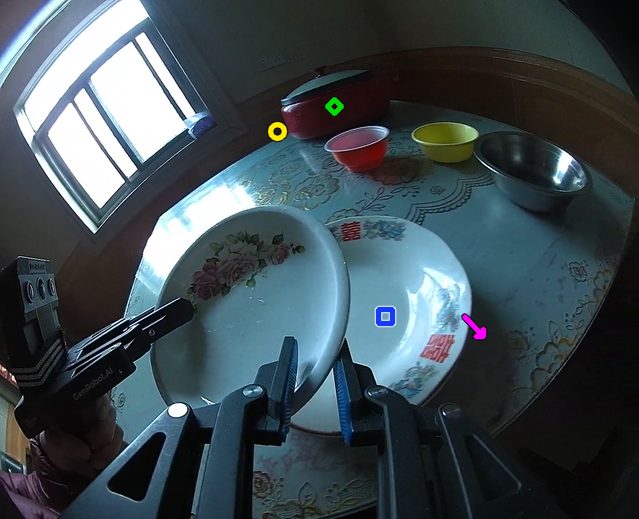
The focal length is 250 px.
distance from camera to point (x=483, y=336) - 159 mm.
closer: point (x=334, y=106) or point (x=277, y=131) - Point (x=334, y=106).
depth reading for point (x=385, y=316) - 199 mm.
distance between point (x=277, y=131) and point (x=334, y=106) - 883 mm.
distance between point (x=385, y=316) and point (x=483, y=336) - 87 mm.
